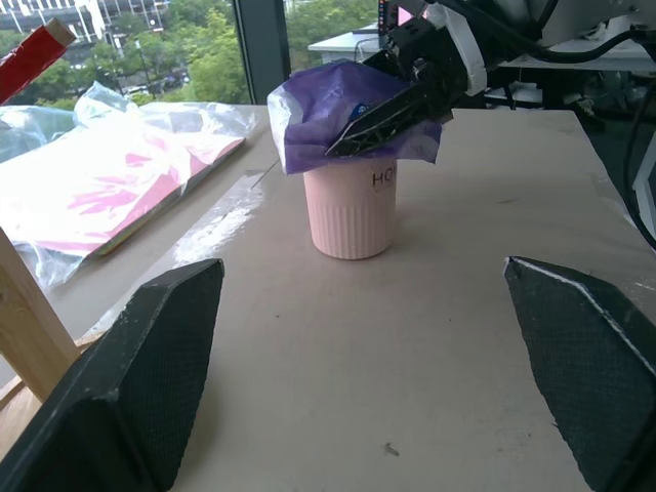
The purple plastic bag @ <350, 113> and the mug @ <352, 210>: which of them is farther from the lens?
mug
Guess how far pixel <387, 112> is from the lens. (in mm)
254
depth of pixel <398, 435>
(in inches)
8.6
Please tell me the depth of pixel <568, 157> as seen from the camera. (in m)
0.481
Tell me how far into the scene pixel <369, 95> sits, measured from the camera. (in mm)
267
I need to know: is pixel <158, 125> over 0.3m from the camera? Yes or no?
Yes
